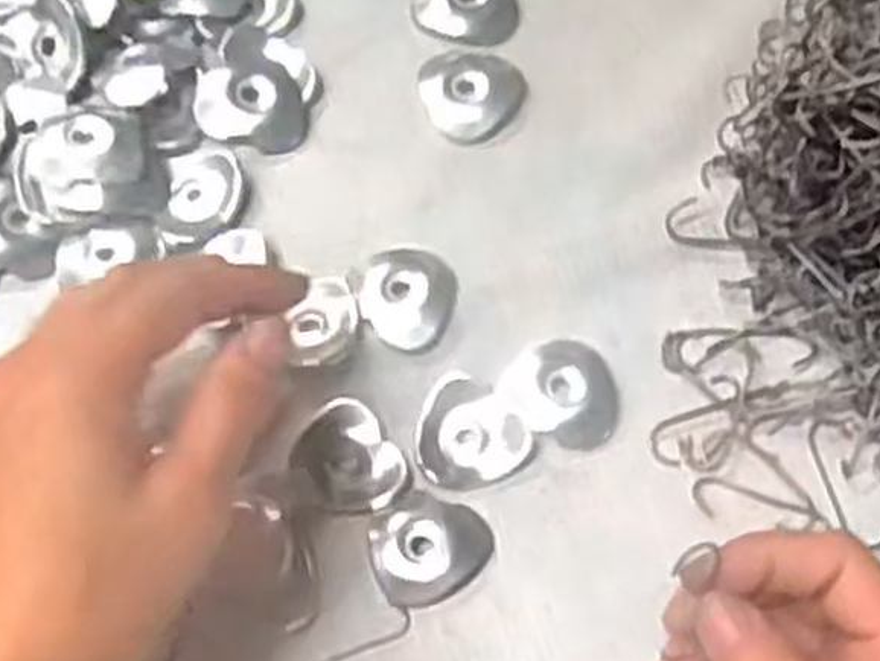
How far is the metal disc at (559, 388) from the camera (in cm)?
39.0
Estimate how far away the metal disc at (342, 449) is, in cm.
37.7
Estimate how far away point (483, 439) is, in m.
0.375
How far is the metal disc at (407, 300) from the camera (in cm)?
39.9
